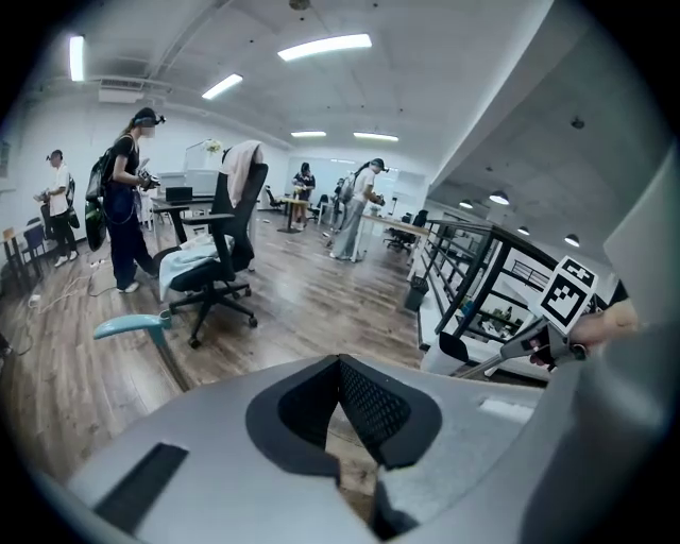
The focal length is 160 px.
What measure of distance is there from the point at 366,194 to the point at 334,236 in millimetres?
1890

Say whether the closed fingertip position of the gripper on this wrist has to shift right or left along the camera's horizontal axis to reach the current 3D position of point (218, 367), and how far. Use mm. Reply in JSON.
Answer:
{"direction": "left", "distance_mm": 649}

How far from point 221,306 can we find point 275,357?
0.632 m

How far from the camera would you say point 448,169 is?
259.1 cm

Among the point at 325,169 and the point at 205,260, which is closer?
the point at 205,260

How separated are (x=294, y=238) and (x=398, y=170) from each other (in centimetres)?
401.1

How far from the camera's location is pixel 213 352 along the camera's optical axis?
2.431ft

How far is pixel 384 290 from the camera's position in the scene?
1.881 m

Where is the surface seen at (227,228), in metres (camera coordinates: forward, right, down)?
(0.894, -0.702, -0.300)

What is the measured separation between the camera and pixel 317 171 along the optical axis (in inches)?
208.26

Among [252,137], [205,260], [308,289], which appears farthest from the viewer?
[252,137]

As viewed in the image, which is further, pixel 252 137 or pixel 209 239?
pixel 252 137

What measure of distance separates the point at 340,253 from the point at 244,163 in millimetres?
1870

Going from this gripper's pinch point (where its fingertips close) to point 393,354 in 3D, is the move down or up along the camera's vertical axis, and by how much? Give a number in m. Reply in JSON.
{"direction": "down", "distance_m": 0.505}

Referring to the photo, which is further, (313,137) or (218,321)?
(313,137)

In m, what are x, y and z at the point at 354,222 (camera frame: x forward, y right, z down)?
(2.254, 0.244, -0.770)

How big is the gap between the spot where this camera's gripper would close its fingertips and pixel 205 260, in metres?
0.899

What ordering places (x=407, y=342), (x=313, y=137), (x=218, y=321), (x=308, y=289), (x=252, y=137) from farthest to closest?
(x=313, y=137) → (x=252, y=137) → (x=308, y=289) → (x=407, y=342) → (x=218, y=321)

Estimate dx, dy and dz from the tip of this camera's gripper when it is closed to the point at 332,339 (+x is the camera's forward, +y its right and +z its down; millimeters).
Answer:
(956, -46, 389)

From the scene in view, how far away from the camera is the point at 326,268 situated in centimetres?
211.3

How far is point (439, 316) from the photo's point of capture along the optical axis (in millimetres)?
1403

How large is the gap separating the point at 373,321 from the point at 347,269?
40.95 inches

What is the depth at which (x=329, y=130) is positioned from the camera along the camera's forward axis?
14.654 ft

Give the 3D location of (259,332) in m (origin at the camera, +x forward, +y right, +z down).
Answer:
(0.976, -0.515, 0.375)

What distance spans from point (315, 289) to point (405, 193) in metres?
5.299

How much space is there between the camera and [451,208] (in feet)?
18.970

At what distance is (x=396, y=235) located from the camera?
400.9 centimetres
